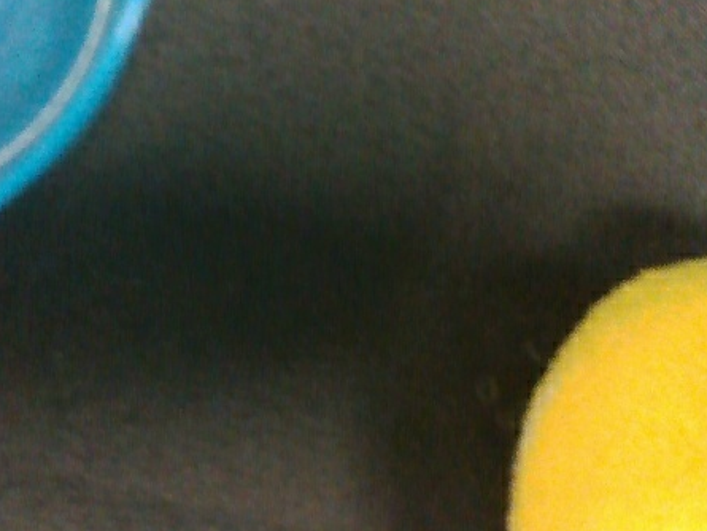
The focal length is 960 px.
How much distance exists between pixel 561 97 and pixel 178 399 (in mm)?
80

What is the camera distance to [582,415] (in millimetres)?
120

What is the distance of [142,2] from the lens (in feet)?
0.364

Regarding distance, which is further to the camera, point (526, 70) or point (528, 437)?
point (526, 70)

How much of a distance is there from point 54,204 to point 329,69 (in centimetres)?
5.0

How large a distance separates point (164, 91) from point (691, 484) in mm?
100

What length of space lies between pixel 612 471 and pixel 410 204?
6.1 centimetres

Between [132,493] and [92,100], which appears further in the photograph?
[132,493]

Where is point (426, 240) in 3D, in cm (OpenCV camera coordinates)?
(1.2, -0.4, 15.9)

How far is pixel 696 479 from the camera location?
105mm

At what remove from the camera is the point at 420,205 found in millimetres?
159

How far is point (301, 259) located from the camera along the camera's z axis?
15.8 centimetres

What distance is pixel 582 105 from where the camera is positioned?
160 mm

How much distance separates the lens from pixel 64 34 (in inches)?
6.10

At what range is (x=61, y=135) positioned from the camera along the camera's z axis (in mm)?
111

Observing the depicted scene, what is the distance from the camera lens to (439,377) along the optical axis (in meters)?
0.159

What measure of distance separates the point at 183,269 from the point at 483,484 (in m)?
0.060

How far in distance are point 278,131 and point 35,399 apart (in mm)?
60

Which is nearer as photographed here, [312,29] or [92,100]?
[92,100]

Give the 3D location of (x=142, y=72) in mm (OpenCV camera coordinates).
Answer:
(-35, -32, 158)

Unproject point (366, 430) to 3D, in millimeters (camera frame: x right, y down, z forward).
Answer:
(2, 27, 159)
